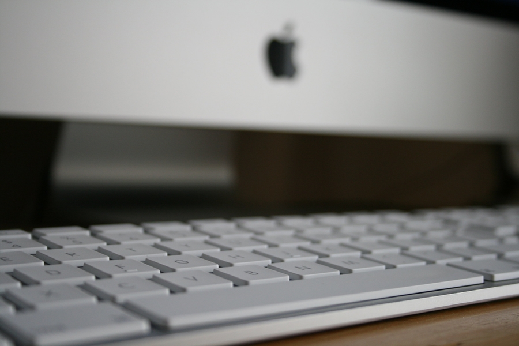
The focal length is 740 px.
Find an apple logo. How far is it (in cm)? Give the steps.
Pixel: (282, 53)
Edges: (280, 77), (286, 23)
Span in pixels = √((286 - 280)² + (77 - 23)²) = 54 px
True span ≈ 2.9 cm
Depth = focal length × true span / span in pixels = 740 × 2.9 / 54 = 39.7 cm
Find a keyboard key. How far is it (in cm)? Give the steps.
Pixel: (296, 294)
Edges: (126, 305), (481, 277)
Span in pixels = √((481 - 126)² + (305 - 277)²) = 356 px
True span ≈ 10.4 cm
Depth = focal length × true span / span in pixels = 740 × 10.4 / 356 = 21.6 cm
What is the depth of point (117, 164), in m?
0.35
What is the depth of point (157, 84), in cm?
37.6
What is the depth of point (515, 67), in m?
0.53
